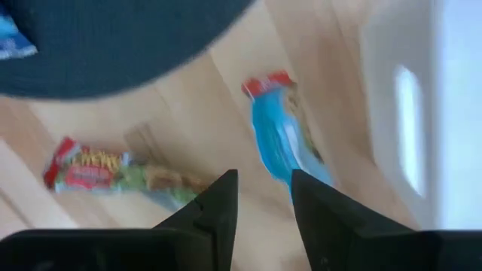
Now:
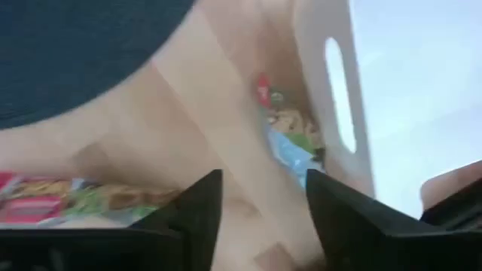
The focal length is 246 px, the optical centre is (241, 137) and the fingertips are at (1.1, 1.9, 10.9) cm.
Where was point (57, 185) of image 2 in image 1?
[109, 157]
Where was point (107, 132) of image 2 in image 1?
[158, 114]
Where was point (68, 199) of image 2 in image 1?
[118, 171]
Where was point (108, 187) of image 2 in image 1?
[152, 168]
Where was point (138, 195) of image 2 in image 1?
[178, 179]
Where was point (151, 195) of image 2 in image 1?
[189, 180]
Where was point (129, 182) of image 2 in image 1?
[171, 164]
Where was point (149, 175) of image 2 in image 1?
[190, 161]
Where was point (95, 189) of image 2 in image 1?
[141, 166]
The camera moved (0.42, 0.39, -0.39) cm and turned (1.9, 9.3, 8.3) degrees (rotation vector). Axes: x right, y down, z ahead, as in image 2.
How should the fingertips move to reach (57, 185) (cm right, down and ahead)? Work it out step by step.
Same point in image 1: (109, 157)
Lens distortion: small
Corrected for the turn = (109, 157) rotated by (-1.9, -9.3, -8.3) degrees = (57, 192)
Shift in y = 192 - 185 = 7 px, too small to triangulate
Estimated depth ≈ 16.5 cm
Right of the camera ≈ -12.5 cm
Down from the camera ≈ 3.3 cm
Offset = (right, down, depth) - fingertips = (-12.5, 3.3, 16.5) - (1.1, 1.9, 10.9) = (-13.6, 1.4, 5.6) cm
Between the fingers? no
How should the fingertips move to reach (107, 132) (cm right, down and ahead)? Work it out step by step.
Same point in image 1: (158, 114)
Lens distortion: small
Corrected for the turn = (158, 114) rotated by (-1.9, -9.3, -8.3) degrees = (109, 137)
Shift in y = 137 - 132 = 5 px, too small to triangulate
Estimated depth ≈ 17.5 cm
Right of the camera = (x - centre x) × depth / focal length = (107 - 241) × 17.5 / 246 = -9.5 cm
Down from the camera = (y - centre y) × depth / focal length = (132 - 137) × 17.5 / 246 = -0.4 cm
Offset = (right, down, depth) - fingertips = (-9.5, -0.4, 17.5) - (1.1, 1.9, 10.9) = (-10.6, -2.3, 6.6) cm
Between the fingers? no
